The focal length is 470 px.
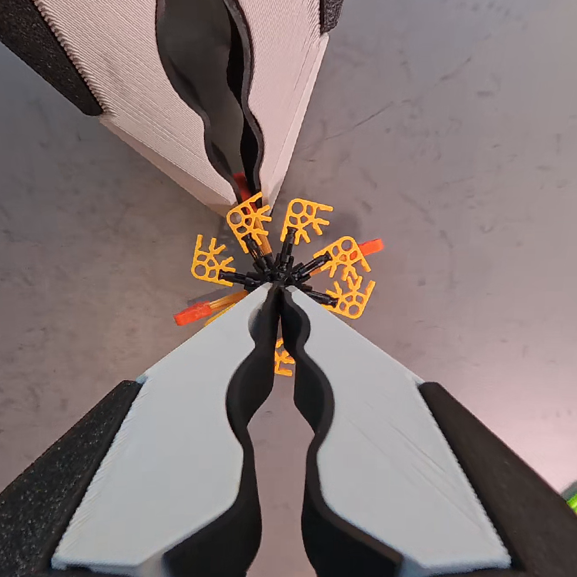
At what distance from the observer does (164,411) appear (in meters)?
0.09

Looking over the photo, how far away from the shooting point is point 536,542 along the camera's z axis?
6.3cm

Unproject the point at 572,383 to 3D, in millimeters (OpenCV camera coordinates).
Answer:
(118, 41, 194)

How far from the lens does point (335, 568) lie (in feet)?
0.22

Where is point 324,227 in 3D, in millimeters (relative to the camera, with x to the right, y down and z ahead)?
(14, -22, 185)

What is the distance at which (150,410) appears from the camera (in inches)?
3.43

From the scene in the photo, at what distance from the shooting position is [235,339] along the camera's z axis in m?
0.11

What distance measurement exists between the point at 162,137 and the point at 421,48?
101 millimetres

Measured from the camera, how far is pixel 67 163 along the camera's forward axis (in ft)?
0.59

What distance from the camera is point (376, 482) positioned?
7.3cm

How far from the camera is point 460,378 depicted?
19.4 centimetres

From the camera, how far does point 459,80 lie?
0.18 m

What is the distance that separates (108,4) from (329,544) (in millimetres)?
114

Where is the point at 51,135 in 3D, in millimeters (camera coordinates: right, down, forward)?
(-86, -54, 179)

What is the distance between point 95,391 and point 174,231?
7.5 cm
